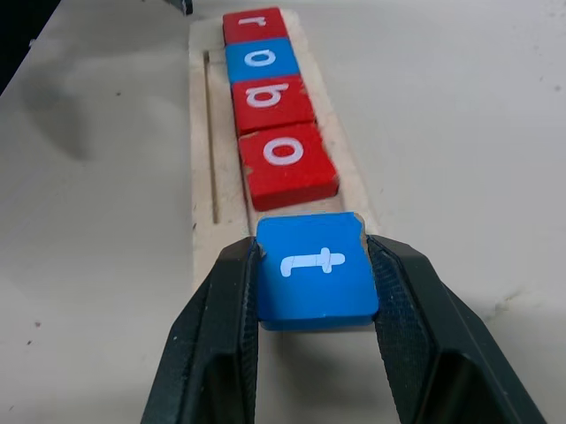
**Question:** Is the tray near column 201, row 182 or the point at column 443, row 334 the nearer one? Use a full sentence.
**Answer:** Between the point at column 443, row 334 and the tray near column 201, row 182, the nearer to the camera turns out to be the point at column 443, row 334.

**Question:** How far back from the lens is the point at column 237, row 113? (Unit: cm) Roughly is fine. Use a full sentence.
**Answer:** The range from the camera to the point at column 237, row 113 is 14 centimeters.

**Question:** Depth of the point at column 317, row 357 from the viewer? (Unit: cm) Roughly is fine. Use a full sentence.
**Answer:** The point at column 317, row 357 appears at a camera distance of 10 centimeters.

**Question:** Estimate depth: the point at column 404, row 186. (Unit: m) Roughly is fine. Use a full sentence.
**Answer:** The point at column 404, row 186 lies at roughly 0.13 meters from the camera.

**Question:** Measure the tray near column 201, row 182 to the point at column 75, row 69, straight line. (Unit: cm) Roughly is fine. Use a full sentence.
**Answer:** The vector from the tray near column 201, row 182 to the point at column 75, row 69 has a length of 11 centimeters.

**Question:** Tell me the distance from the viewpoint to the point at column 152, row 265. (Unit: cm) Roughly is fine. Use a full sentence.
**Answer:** Looking through the camera, the point at column 152, row 265 is about 11 centimeters away.

